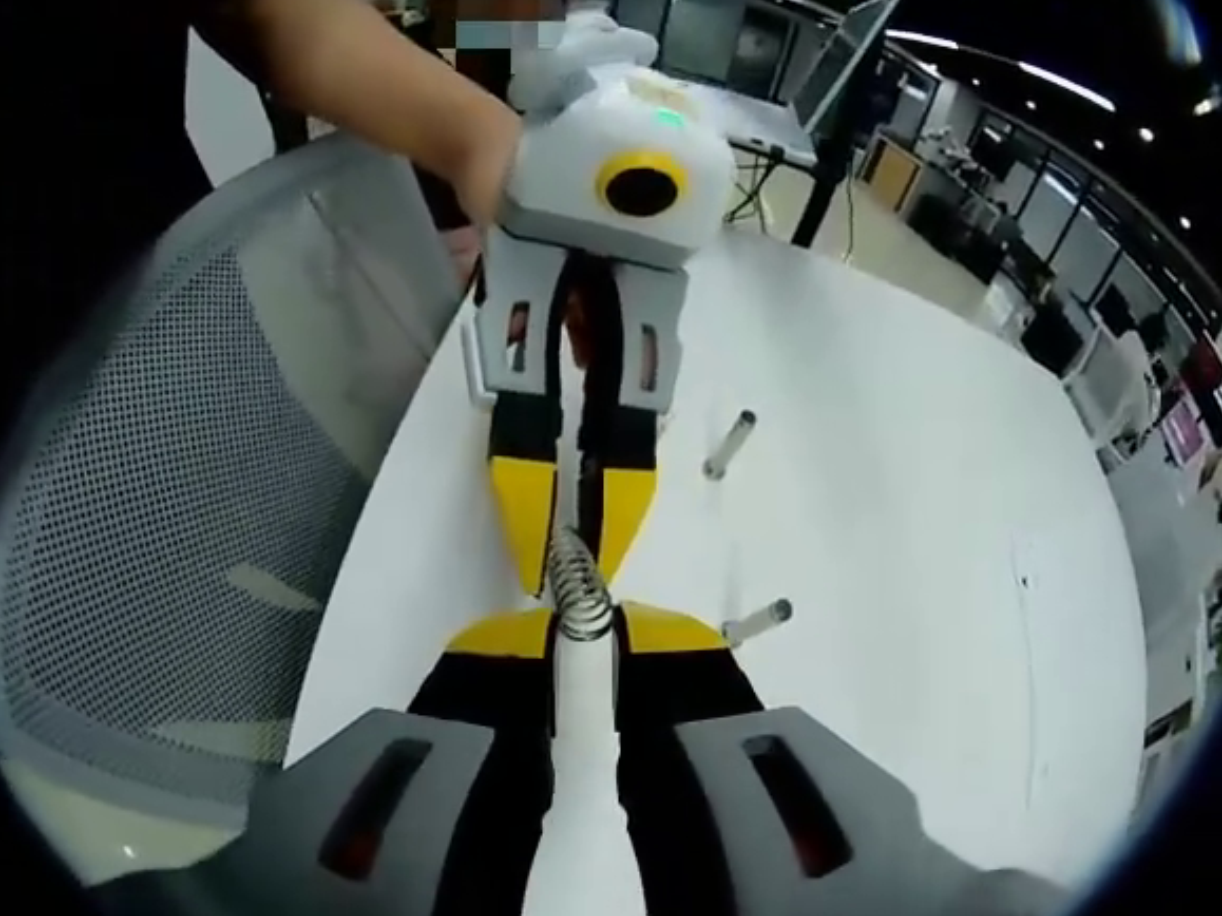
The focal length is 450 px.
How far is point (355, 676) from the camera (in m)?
0.179
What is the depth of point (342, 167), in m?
0.244
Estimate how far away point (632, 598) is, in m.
0.230
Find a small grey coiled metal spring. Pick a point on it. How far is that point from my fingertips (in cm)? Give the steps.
Where the fingertips would meet: pixel (583, 619), depth ≈ 12.5 cm
Small grey coiled metal spring: pixel (583, 606), depth ≈ 12.1 cm
Ahead = object depth - fingertip depth = 12.1 - 12.5 = -0.4 cm
Right of the fingertips ≈ 0.0 cm
Down from the fingertips ≈ -0.7 cm
Total distance = √(ahead² + right² + down²) = √((-0.4)² + 0.0² + (-0.7)²) = 0.8 cm
